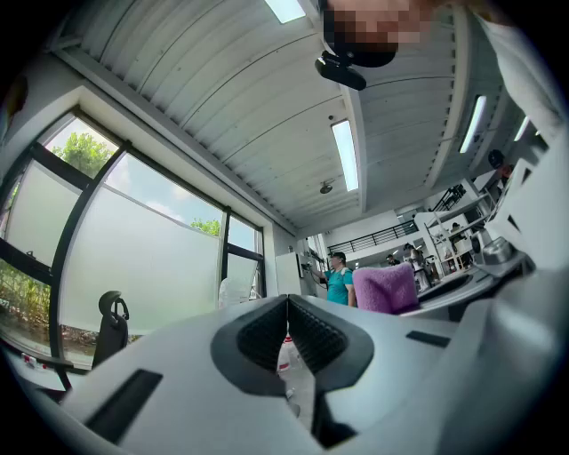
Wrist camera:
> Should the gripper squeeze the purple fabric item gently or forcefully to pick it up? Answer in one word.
Gently
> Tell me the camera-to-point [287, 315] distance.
0.10m.
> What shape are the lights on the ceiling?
Long, narrow rectangles
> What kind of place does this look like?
It looks like an indoor workshop or lab with large windows and a ribbed white ceiling.
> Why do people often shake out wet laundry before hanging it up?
To reduce wrinkles
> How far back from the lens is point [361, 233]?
5.20m.
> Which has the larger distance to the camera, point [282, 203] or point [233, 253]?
Point [282, 203].
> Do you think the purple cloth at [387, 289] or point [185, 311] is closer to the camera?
The purple cloth at [387, 289].
